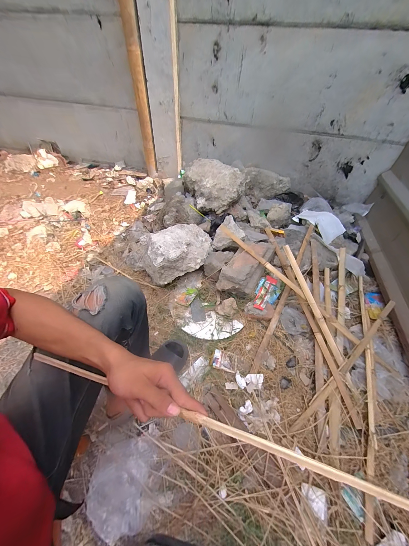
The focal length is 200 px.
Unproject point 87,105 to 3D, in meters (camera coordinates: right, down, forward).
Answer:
(-0.747, -1.067, 1.273)

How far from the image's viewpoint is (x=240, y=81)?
3.531ft

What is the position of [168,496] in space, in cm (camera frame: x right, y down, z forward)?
(-10.2, 62.7, 55.9)

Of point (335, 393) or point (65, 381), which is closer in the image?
point (65, 381)

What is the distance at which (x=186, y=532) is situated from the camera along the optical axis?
52.1cm

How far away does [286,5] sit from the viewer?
87.6 cm

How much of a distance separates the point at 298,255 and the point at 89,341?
3.283 feet

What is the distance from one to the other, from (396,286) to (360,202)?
2.236ft

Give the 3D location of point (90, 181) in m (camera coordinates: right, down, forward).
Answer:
(-0.844, -0.681, 1.480)

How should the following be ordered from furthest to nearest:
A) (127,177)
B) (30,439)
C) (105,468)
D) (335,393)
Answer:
(127,177)
(335,393)
(105,468)
(30,439)

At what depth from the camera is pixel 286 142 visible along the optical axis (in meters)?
1.21

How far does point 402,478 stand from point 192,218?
50.63 inches

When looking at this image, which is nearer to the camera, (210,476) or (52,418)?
(52,418)

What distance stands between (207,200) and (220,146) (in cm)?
49.3

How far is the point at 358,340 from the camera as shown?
0.78 meters

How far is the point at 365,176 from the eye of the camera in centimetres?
121.6

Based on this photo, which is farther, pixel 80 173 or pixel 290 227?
pixel 80 173

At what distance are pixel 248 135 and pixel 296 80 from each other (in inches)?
12.96

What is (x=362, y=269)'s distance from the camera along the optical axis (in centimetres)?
103.8

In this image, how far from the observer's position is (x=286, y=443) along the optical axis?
62.4 cm

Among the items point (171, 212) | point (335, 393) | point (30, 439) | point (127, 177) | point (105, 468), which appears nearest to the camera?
point (30, 439)

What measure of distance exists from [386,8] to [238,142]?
749 mm

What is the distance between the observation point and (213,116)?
4.095ft
